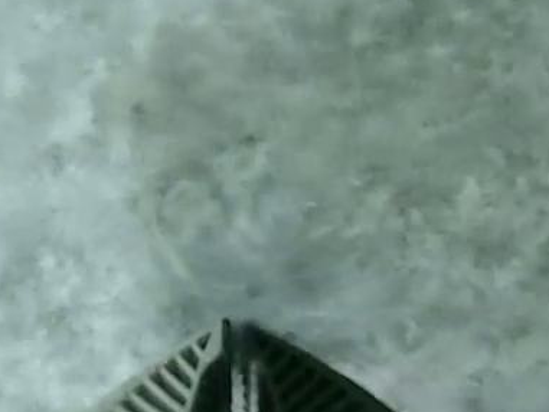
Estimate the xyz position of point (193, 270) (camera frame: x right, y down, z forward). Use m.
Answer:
(-0.014, 0.011, 0.112)

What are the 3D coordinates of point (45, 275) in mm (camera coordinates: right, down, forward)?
(-39, 12, 113)

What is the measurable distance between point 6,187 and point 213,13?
4.4 cm

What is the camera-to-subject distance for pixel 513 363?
4.48 inches

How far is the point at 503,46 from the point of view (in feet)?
0.33

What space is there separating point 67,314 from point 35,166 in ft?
0.09

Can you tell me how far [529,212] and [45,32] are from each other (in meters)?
0.08

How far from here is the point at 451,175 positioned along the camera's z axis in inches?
4.19

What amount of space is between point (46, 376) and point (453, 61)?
8.8 cm

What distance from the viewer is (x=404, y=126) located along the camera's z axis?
0.345 ft

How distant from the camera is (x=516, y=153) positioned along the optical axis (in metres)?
0.10

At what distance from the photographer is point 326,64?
0.340ft

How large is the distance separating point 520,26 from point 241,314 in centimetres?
6.5

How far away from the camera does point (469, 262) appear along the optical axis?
0.11 meters

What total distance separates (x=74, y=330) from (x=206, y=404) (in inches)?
1.16

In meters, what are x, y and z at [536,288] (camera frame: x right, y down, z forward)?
(0.045, 0.014, 0.110)

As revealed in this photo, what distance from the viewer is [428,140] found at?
10.5 centimetres

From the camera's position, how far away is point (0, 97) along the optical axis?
0.349 feet
